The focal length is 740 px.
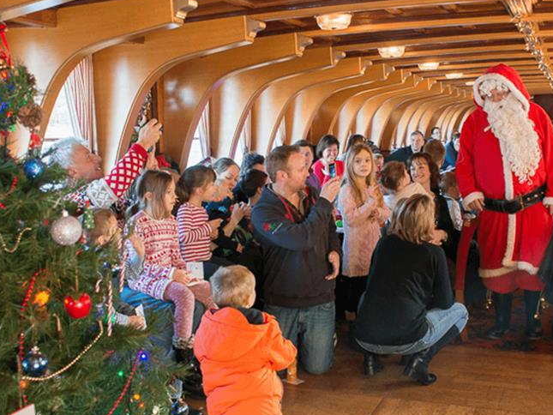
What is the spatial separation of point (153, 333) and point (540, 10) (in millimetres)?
4645

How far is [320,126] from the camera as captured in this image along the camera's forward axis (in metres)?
11.1

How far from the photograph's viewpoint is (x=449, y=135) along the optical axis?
24.2 m

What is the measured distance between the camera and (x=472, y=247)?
5.23m

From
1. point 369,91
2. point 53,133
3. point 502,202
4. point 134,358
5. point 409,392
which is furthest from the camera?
point 369,91

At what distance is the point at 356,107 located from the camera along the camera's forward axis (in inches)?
478

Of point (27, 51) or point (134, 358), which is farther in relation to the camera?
point (27, 51)

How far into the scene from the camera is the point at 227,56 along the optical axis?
6539 mm

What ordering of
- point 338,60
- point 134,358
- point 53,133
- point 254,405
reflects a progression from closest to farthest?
point 134,358 < point 254,405 < point 53,133 < point 338,60

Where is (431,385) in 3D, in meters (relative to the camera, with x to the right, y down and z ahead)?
(0.84, 0.96, 3.98)

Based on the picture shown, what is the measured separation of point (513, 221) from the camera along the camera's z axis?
4.62 metres

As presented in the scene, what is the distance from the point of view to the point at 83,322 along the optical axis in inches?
89.8

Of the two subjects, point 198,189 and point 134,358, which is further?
point 198,189

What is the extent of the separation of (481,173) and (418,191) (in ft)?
1.50

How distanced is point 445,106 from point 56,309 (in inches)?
804

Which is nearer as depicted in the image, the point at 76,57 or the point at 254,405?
the point at 254,405

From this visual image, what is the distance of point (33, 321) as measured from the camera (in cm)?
204

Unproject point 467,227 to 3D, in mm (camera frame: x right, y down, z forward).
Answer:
(1275, 135, 4912)

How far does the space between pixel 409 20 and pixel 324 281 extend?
2.78m

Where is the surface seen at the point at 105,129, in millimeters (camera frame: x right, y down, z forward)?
(-1315, -606, 5807)

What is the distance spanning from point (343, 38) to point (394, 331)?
409 centimetres

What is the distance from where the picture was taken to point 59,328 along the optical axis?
216cm

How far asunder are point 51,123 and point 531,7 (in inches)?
152
